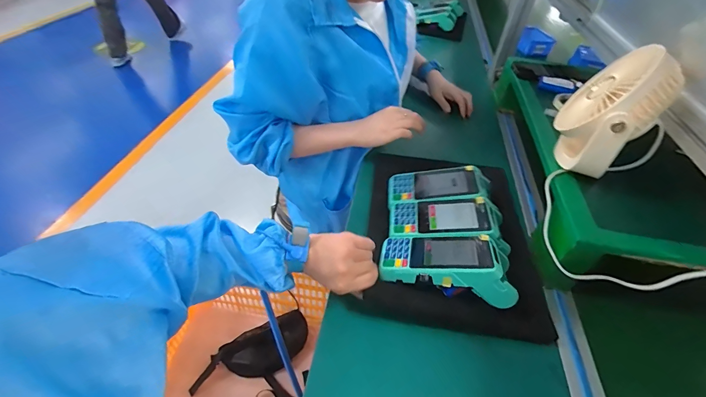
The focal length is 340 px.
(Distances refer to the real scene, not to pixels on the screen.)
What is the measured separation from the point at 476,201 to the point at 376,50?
11.99 inches

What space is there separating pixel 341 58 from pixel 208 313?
934mm

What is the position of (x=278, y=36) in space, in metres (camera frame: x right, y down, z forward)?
(-0.114, -0.249, 0.521)

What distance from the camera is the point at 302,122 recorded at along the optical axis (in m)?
0.64

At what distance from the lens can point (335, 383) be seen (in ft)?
1.31

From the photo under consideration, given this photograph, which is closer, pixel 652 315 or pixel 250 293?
pixel 652 315

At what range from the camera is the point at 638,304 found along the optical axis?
50.7cm

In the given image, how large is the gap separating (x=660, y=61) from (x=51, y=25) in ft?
9.59

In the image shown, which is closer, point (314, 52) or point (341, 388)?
point (341, 388)

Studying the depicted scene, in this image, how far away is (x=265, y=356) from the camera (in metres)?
1.03

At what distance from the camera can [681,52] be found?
428 mm

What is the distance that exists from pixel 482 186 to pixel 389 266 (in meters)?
0.22

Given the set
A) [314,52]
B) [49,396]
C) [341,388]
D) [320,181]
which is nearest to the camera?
[49,396]

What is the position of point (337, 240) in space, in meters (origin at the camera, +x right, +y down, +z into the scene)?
(-0.019, 0.052, 0.420)

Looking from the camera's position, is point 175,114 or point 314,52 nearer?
point 314,52

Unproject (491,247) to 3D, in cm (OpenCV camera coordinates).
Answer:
(17.9, 6.4, 43.9)

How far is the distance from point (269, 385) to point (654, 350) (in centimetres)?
91.4

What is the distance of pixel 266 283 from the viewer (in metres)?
0.41

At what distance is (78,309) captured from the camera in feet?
0.80

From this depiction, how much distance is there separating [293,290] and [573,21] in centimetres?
105.9

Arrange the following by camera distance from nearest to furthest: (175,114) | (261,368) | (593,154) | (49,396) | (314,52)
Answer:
(49,396) → (593,154) → (314,52) → (261,368) → (175,114)

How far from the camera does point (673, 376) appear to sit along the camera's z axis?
0.45 m

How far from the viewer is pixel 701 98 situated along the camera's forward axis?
0.42m
